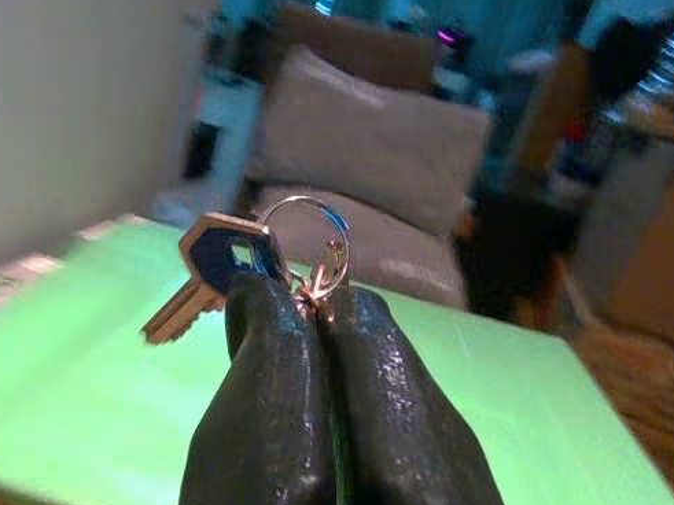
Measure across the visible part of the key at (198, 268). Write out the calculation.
True span ≈ 1.7 cm
Edges: (182, 239), (221, 308)
Span in the image = √((221 − 182)² + (308 − 239)²) = 79 px
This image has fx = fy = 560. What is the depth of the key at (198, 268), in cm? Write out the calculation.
Distance = focal length × true span / span in the image = 560 × 1.7 / 79 = 12.1 cm
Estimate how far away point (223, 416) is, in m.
0.065
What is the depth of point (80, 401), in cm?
41.8
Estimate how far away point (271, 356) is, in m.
0.071
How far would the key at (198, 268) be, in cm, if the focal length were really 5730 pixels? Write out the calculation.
Distance = focal length × true span / span in the image = 5730 × 1.7 / 79 = 123.3 cm
